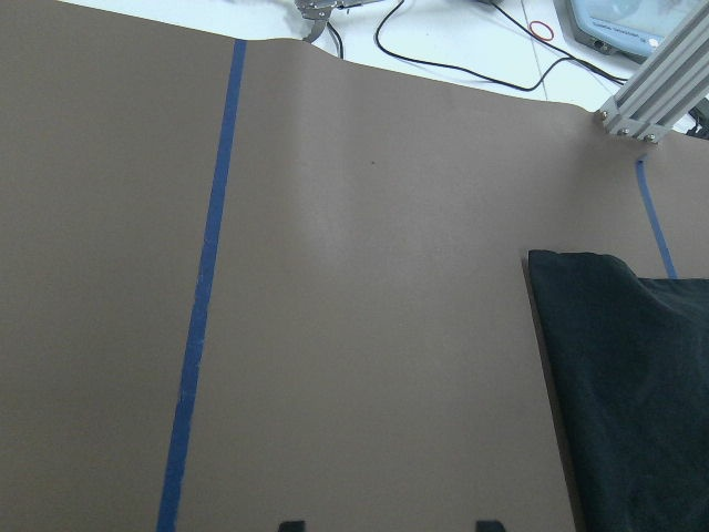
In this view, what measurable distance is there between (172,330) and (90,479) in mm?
92

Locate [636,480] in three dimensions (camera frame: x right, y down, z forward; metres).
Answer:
(0.195, 0.147, 0.356)

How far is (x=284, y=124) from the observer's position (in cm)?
42.5

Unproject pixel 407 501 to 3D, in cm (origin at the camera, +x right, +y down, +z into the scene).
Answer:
(3.2, 14.1, 31.2)

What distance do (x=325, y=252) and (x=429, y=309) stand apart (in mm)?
87

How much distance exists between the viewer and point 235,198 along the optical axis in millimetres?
380

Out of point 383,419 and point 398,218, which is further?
point 398,218

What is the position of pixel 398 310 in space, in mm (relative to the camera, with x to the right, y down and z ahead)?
(31, 30, 371)

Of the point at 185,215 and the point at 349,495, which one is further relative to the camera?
the point at 185,215

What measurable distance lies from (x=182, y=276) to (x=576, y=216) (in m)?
0.34

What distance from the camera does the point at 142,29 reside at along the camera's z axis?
435 millimetres

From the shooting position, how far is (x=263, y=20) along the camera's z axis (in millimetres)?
634

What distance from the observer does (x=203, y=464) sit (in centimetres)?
29.3

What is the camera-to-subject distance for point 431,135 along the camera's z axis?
1.522 feet

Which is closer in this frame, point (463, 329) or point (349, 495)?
point (349, 495)

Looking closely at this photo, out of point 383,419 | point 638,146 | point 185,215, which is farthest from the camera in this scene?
point 638,146

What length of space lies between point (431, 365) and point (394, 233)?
0.352 ft

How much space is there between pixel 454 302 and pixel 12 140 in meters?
0.33

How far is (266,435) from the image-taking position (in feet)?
1.01

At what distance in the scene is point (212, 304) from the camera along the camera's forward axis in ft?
1.11

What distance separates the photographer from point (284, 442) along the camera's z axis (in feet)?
1.02

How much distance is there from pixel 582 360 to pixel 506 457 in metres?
0.10

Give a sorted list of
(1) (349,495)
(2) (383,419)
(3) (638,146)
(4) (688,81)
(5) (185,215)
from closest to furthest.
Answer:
(1) (349,495)
(2) (383,419)
(5) (185,215)
(4) (688,81)
(3) (638,146)
